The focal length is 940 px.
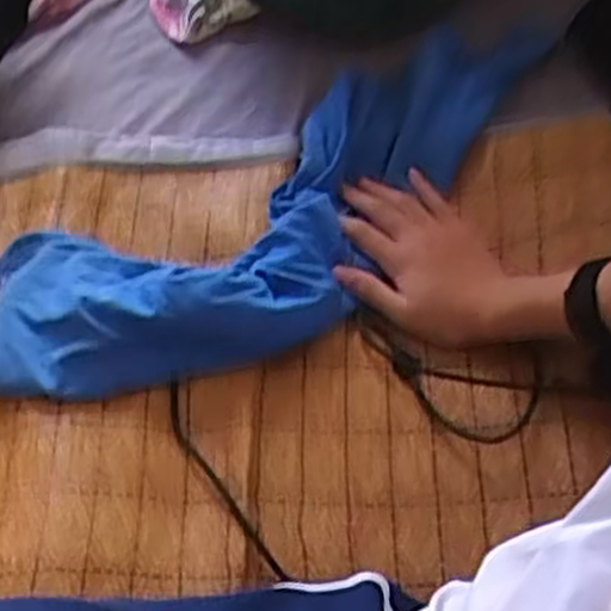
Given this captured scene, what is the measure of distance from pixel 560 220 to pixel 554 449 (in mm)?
195

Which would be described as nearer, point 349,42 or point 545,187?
point 545,187

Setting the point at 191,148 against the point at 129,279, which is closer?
the point at 129,279

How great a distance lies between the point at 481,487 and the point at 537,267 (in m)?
0.190

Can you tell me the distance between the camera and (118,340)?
0.667 metres

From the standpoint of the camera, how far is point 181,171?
2.673 feet

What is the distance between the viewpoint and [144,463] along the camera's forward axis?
64.4cm

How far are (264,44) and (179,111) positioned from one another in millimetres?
120

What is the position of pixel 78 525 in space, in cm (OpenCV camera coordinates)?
(-14.9, 14.5, 60.4)

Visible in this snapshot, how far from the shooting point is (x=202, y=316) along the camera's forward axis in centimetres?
67.6

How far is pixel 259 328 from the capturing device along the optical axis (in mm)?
696

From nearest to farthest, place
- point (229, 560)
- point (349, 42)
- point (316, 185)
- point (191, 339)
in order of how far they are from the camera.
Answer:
point (229, 560)
point (191, 339)
point (316, 185)
point (349, 42)

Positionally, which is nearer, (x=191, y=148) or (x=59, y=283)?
(x=59, y=283)

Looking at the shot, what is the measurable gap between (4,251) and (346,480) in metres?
0.327

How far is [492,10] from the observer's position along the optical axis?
938 mm

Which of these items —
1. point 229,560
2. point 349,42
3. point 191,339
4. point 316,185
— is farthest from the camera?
point 349,42

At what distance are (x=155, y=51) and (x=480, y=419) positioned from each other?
0.496 meters

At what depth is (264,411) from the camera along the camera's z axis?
681 millimetres

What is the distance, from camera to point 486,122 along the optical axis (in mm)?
819

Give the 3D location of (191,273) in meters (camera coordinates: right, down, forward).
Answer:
(-0.082, -0.023, 0.674)

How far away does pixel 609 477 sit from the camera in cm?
48.3

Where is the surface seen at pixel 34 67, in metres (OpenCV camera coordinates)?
(-0.256, -0.224, 0.879)

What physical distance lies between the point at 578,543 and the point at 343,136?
1.407ft
